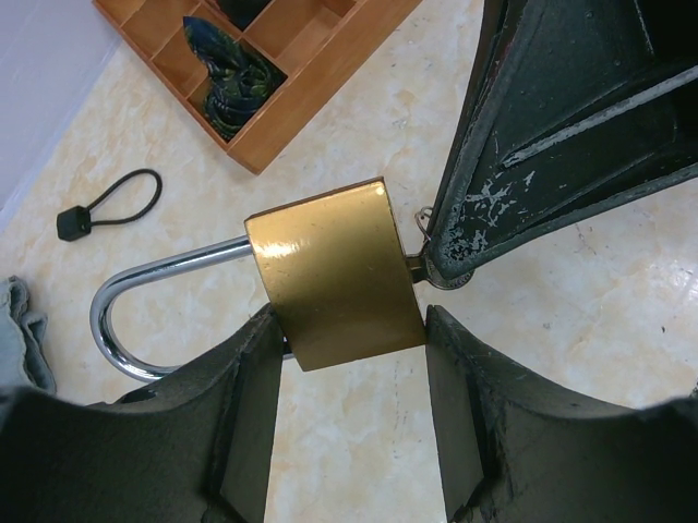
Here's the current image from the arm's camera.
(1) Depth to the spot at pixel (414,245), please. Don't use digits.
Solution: Thirteen inches.
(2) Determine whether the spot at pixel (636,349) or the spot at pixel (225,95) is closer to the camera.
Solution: The spot at pixel (636,349).
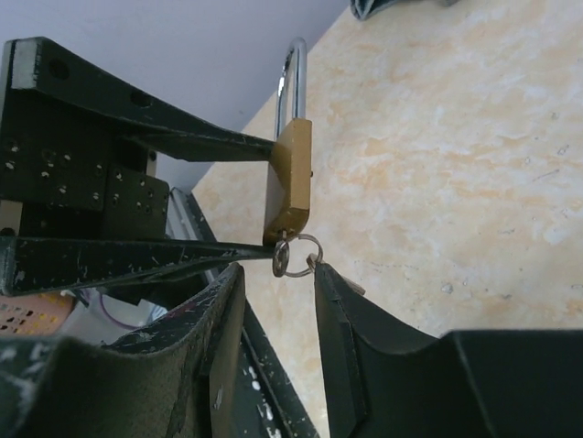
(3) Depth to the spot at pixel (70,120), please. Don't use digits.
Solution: Six inches.
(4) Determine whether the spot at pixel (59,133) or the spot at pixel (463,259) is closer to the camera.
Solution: The spot at pixel (59,133).
